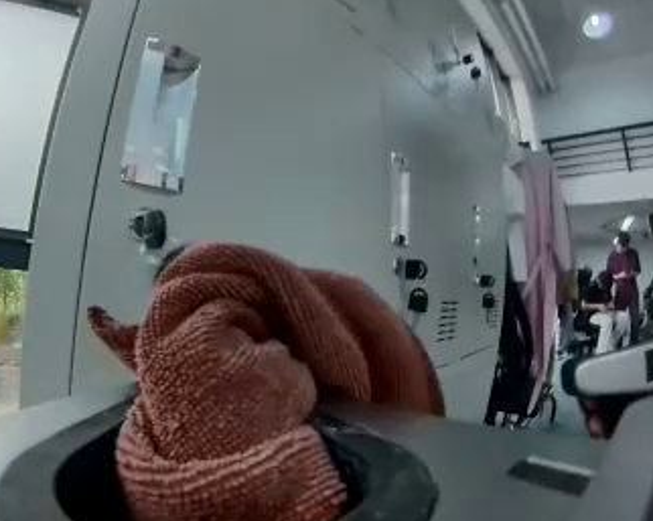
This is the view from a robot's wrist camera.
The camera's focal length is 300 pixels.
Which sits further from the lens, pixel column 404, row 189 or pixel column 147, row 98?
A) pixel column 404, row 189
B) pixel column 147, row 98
A
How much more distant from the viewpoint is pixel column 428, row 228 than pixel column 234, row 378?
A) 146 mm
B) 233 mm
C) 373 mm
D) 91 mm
C
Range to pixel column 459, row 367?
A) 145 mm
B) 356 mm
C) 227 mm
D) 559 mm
D
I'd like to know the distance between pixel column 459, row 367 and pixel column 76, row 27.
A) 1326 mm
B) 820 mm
A
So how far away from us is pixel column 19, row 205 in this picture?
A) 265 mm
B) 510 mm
B
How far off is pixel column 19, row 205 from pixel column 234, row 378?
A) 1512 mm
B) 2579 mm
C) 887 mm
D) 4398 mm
C
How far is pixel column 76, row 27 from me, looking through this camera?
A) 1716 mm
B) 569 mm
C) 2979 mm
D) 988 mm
B
